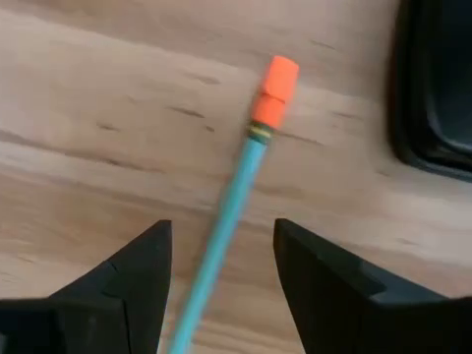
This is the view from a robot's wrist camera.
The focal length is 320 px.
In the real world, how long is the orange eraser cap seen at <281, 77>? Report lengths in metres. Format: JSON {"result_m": 0.025}
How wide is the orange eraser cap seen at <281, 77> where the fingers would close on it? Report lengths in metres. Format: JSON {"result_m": 0.012}
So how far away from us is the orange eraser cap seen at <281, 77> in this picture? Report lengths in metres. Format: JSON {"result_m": 0.120}
